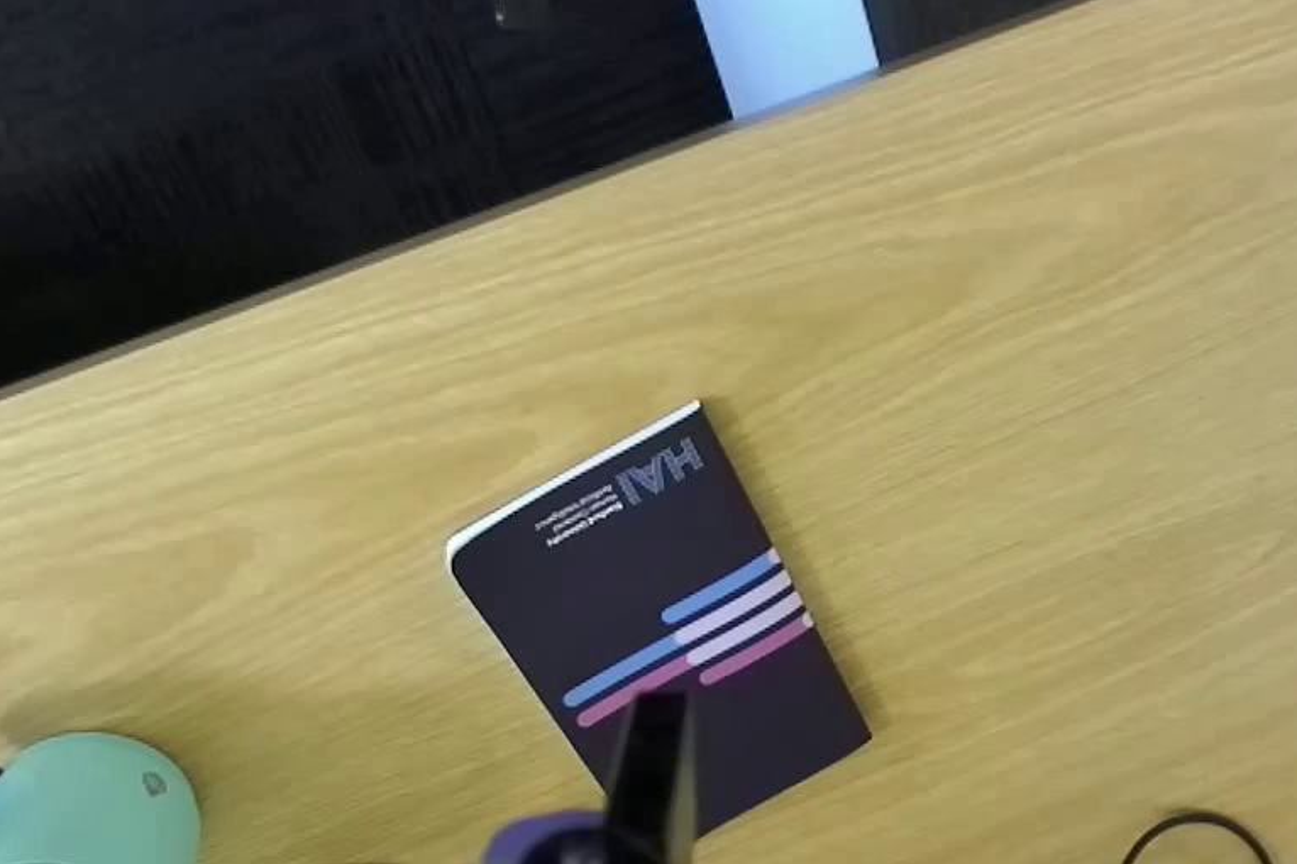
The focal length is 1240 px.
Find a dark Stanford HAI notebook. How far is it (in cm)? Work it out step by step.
Pixel: (622, 575)
Edges: (543, 704), (786, 569)
Size in the image = √((786 - 543)² + (704 - 569)²) = 278 px
Physical size ≈ 13.3 cm
Depth = focal length · physical size / size in the image = 1240 · 13.3 / 278 = 59.3 cm
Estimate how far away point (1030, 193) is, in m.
0.555
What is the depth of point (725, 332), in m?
0.544
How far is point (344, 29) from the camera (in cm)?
115.4
